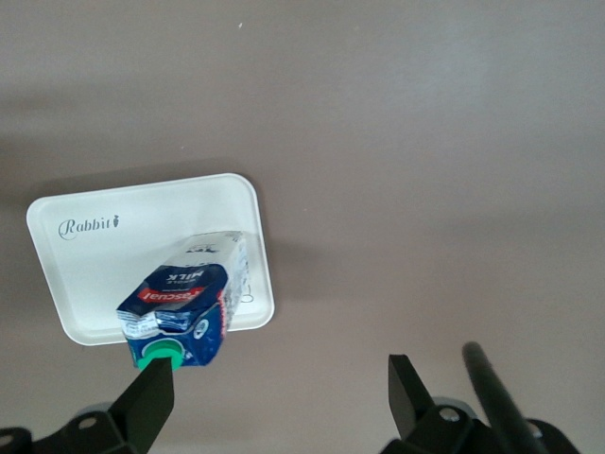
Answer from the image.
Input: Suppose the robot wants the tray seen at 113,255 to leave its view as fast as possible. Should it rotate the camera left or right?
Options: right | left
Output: right
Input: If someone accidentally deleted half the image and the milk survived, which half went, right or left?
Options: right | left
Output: right
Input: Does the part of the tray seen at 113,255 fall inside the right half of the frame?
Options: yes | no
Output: no
